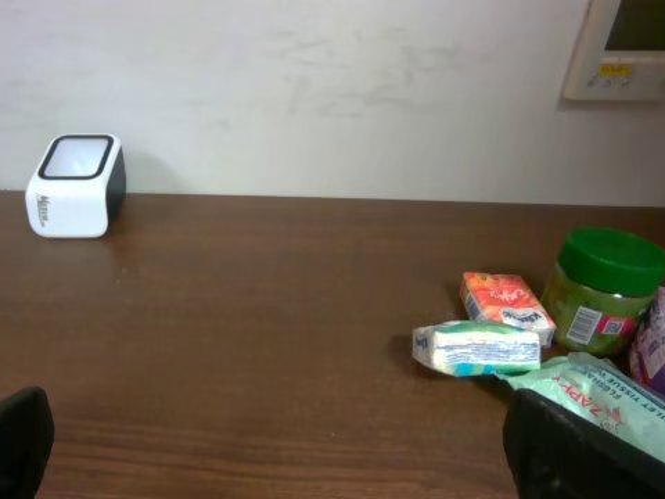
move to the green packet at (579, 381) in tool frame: 19.4 cm to the right, 12.4 cm down and 15.2 cm forward
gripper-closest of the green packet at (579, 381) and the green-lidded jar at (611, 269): The green packet
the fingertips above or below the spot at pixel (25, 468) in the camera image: Above
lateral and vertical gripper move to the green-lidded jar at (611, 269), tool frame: 23.8 cm to the right and 7.3 cm down
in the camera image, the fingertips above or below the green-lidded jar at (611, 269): Below
